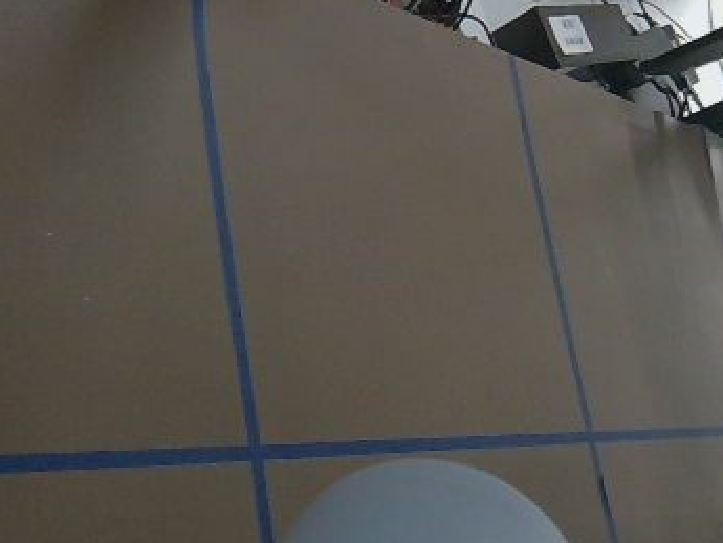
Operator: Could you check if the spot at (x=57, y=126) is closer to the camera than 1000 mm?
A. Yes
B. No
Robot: A
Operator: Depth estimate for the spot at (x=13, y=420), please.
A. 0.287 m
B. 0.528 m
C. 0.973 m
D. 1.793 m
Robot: B
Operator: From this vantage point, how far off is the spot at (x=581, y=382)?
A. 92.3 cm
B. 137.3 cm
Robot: A
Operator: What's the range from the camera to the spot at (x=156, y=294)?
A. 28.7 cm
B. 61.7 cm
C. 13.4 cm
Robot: B
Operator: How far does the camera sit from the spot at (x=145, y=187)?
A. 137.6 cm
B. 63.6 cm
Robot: B
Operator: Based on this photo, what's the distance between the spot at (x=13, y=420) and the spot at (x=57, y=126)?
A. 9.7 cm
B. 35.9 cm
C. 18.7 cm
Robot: C
